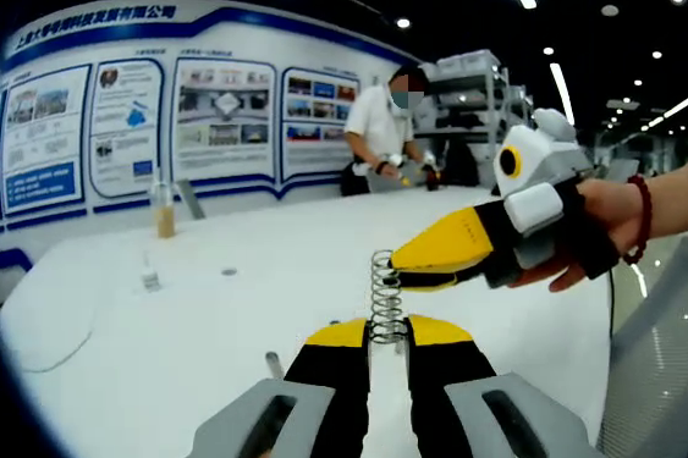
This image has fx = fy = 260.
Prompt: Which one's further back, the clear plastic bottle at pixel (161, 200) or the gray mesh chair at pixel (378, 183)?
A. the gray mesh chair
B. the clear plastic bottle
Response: A

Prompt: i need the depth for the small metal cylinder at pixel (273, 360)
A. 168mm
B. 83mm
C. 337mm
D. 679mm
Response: A

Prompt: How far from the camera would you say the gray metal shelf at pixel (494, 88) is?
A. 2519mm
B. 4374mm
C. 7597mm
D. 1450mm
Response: A

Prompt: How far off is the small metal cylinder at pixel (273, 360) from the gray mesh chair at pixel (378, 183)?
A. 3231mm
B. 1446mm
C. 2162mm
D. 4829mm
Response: B

